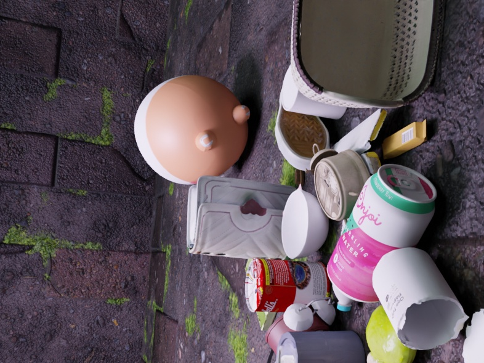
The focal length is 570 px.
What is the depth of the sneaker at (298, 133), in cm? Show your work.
Edge pixels: (281, 103), (307, 170)
True size parallel to the image plane ≈ 12.3 cm
Apparent size = √((307 − 281)² + (170 − 103)²) = 72 px
Distance from the camera = focal length × true size ÷ apparent size = 570 × 12.3 ÷ 72 = 97.4 cm
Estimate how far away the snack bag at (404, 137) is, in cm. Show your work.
Edge pixels: (382, 151), (426, 128)
True size parallel to the image plane ≈ 6.4 cm
Apparent size = √((426 − 382)² + (151 − 128)²) = 50 px
Distance from the camera = focal length × true size ÷ apparent size = 570 × 6.4 ÷ 50 = 73.0 cm
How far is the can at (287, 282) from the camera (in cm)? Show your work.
Edge pixels: (244, 285), (330, 285)
True size parallel to the image plane ≈ 14.0 cm
Apparent size = 330 − 244 = 86 px
Distance from the camera = focal length × true size ÷ apparent size = 570 × 14.0 ÷ 86 = 92.8 cm
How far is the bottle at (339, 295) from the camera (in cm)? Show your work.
Edge pixels: (342, 221), (349, 311)
True size parallel to the image plane ≈ 12.8 cm
Apparent size = √((349 − 342)² + (311 − 221)²) = 90 px
Distance from the camera = focal length × true size ÷ apparent size = 570 × 12.8 ÷ 90 = 81.1 cm
